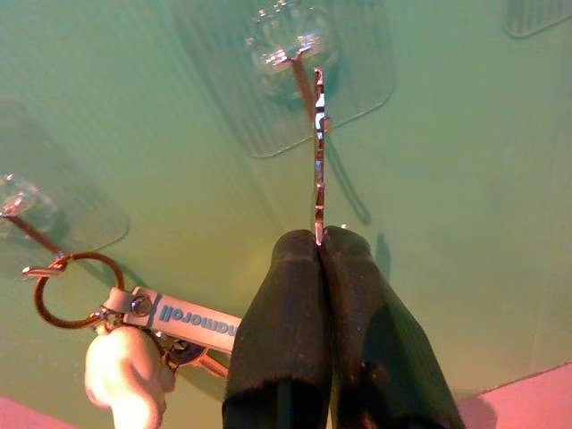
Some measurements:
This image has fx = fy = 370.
Q: Looking at this photo, what's the depth of the spot at pixel (x=113, y=80)? Tell me briefly.
A: About 9.9 centimeters from the camera.
Q: Find the thin metal key and give the pixel.
A: (x=317, y=161)
